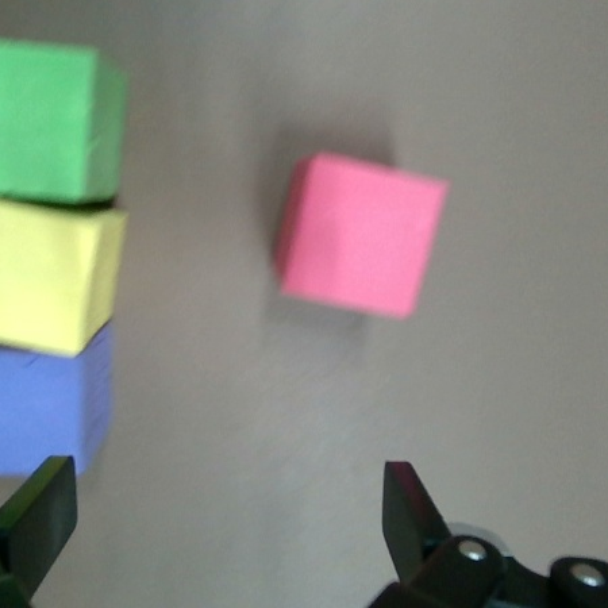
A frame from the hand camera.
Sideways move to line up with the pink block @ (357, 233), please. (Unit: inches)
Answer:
2 in to the right
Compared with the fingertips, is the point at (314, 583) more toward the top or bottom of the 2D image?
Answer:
bottom
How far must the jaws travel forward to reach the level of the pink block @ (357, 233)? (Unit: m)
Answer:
0.07 m
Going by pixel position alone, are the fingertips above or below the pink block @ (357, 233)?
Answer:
below
